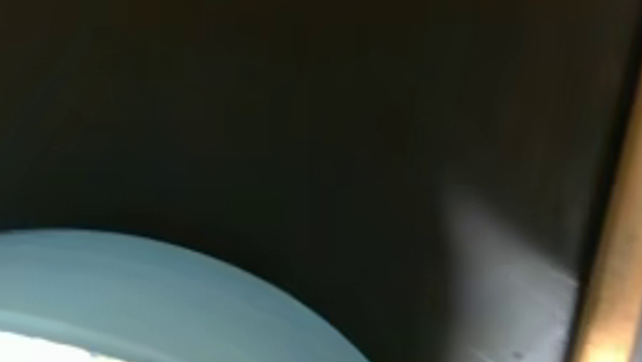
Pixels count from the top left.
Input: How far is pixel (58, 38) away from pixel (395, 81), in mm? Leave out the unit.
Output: 43
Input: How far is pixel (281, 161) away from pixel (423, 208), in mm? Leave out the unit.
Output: 20
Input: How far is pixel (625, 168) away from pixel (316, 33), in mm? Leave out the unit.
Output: 46
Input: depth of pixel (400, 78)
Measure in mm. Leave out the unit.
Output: 106
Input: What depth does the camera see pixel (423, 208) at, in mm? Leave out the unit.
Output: 112
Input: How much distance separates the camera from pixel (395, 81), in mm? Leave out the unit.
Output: 107
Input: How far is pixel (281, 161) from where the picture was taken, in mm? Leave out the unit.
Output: 111
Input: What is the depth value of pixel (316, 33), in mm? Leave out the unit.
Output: 105
